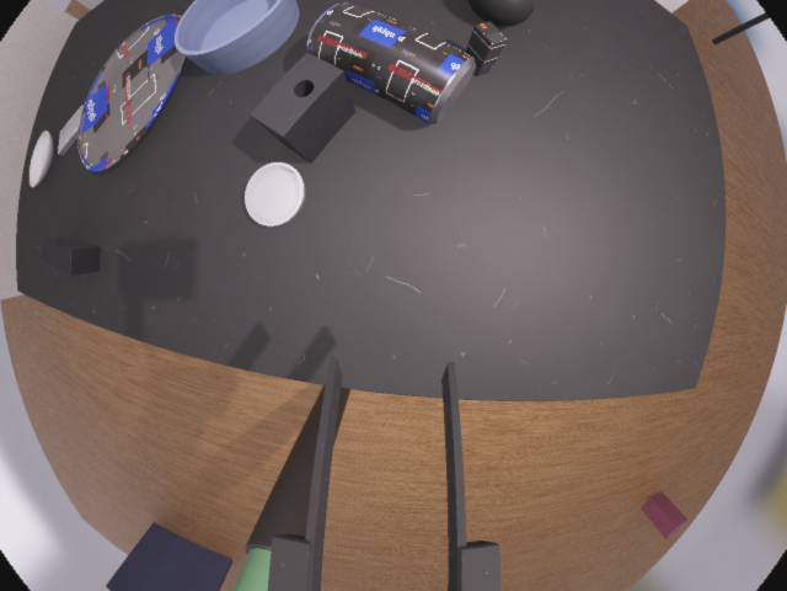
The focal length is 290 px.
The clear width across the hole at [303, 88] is 1.4 cm.
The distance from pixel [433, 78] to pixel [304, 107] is 8.7 cm.
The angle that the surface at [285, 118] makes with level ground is 0°.
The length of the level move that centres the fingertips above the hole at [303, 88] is 17.2 cm.
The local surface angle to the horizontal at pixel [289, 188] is 0°.
